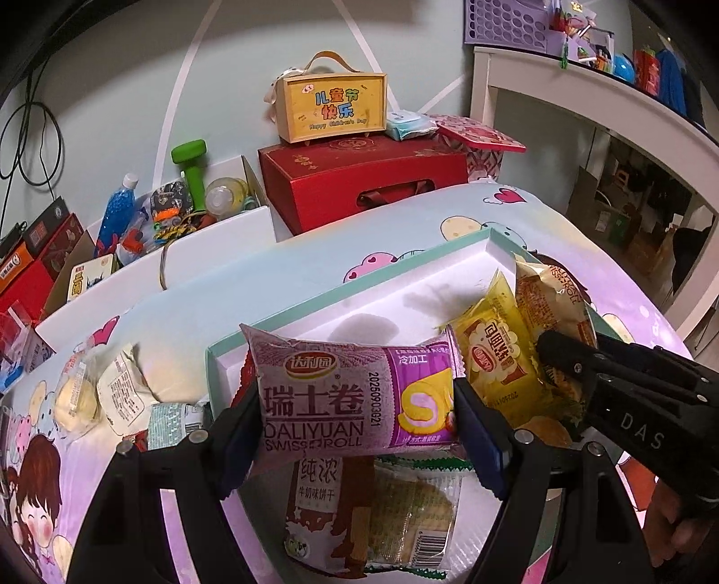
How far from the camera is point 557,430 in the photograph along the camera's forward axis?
109 mm

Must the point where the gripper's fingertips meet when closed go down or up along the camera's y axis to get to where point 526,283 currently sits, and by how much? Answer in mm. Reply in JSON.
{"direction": "up", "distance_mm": 50}

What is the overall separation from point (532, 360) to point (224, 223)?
314 mm

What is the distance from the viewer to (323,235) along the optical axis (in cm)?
32.0

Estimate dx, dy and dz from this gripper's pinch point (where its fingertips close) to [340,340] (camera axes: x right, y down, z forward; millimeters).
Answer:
(-13, -10, 83)

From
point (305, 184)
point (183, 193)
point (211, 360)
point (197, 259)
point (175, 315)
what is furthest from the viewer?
point (183, 193)

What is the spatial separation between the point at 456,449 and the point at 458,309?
14.6 cm

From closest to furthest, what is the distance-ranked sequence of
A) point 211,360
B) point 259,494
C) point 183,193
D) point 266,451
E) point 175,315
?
1. point 266,451
2. point 259,494
3. point 211,360
4. point 175,315
5. point 183,193

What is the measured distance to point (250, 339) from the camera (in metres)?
0.103

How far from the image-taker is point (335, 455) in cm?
8.9

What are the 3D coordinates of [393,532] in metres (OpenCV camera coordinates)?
(0.018, 0.114, 0.106)

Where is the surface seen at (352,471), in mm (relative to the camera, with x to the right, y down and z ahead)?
(-3, 78, 118)

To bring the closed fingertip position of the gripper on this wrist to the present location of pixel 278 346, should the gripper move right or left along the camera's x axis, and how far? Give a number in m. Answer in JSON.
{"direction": "left", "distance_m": 0.030}

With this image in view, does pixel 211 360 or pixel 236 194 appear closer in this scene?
pixel 211 360

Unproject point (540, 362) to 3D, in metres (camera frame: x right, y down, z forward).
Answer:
(0.105, 0.031, 0.132)

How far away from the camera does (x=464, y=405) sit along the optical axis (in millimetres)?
92

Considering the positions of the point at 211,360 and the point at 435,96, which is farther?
the point at 435,96

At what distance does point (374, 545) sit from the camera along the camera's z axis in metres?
0.103

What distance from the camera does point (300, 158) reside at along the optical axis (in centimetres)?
39.7

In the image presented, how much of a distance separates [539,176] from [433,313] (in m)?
1.192

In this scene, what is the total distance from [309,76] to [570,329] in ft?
1.682

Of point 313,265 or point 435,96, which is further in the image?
point 435,96

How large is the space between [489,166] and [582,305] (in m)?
0.565

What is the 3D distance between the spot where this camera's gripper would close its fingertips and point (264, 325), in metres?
0.099

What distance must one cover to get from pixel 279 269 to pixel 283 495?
215 mm

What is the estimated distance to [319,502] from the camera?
0.355ft

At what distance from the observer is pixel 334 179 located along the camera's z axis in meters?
0.354
